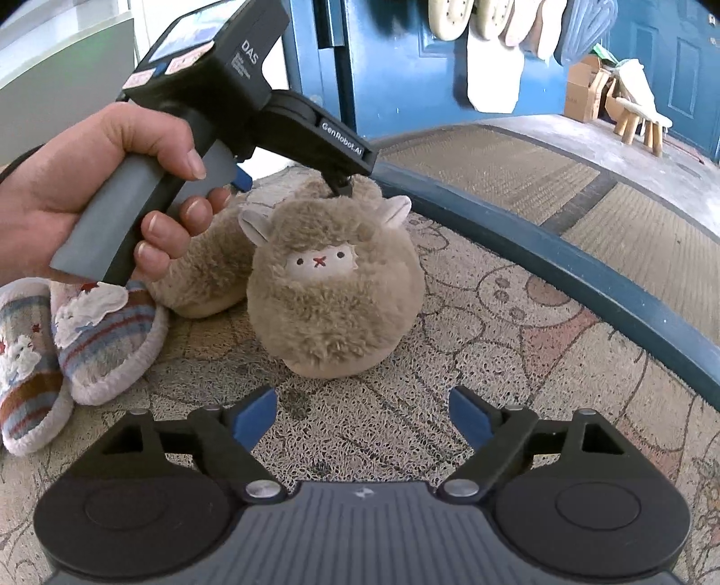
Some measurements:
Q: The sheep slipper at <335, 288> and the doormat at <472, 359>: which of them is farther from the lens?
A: It would be the doormat.
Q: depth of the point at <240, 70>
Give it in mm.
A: Looks like 126 millimetres.
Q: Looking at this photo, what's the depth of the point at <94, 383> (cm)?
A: About 20.1 centimetres from the camera.
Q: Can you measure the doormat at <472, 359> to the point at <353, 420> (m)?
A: That's roughly 0.100 metres.
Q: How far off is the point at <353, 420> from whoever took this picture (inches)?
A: I'd say 8.5 inches.
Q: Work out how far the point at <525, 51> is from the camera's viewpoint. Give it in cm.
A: Approximately 61.0 centimetres.
